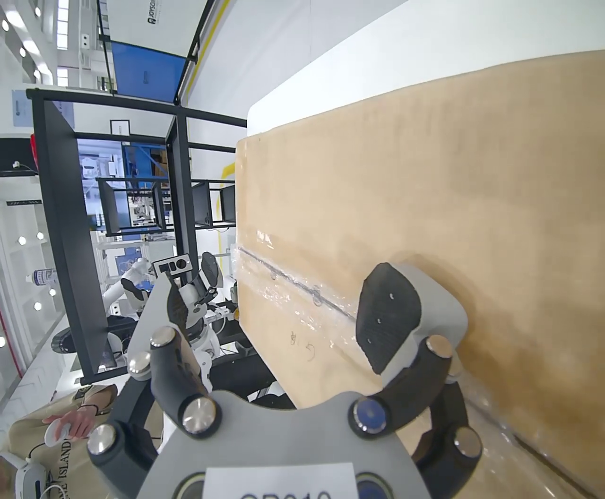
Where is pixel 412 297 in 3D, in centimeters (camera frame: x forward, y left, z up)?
(7.7, -3.9, -1.6)

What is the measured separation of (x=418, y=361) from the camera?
2.60 inches

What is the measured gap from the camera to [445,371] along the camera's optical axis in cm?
6.5

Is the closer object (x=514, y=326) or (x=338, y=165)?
(x=514, y=326)

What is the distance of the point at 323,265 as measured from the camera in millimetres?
149

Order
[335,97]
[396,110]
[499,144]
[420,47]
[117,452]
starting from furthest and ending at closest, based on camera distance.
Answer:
[335,97] > [420,47] > [396,110] > [499,144] > [117,452]

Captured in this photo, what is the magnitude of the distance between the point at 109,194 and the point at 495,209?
1666 mm

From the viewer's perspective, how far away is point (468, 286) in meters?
0.081

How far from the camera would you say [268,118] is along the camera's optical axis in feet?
1.705

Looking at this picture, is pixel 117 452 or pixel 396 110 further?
pixel 396 110

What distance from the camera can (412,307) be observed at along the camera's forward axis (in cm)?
7.5

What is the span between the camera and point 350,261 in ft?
0.423

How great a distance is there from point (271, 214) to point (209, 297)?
0.693 ft

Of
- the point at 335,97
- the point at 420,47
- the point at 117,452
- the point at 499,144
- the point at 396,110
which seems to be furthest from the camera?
the point at 335,97

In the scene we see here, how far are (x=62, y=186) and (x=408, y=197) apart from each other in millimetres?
823

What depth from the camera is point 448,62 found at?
199 mm

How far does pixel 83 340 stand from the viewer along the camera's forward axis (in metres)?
0.577

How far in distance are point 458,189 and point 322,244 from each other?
0.079 m

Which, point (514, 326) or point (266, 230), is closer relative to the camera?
point (514, 326)

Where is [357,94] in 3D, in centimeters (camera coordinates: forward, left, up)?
(30.2, -8.5, 21.3)

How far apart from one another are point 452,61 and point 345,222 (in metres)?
0.215

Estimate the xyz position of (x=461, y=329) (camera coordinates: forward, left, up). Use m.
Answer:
(0.074, -0.055, -0.026)
